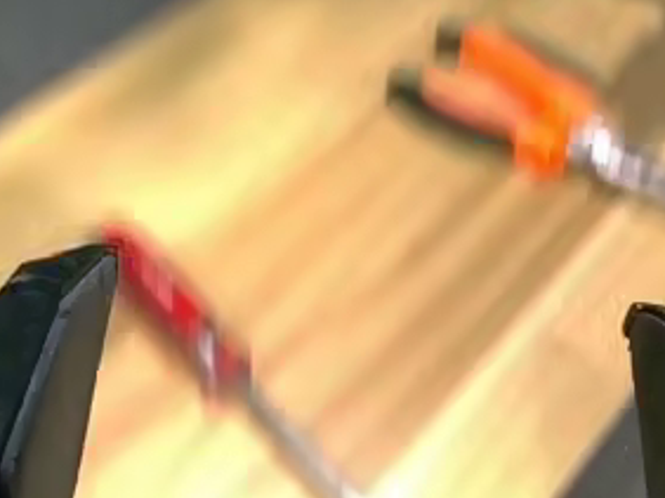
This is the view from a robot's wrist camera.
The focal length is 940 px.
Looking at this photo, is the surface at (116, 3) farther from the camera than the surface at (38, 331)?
yes

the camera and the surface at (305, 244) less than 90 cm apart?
yes

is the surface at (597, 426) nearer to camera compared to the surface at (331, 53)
yes

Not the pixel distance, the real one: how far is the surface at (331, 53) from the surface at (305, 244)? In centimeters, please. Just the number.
11.7

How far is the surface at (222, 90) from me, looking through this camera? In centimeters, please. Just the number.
45.5

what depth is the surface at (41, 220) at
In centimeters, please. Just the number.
40.9

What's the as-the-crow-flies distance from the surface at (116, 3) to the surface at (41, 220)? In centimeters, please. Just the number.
11.0

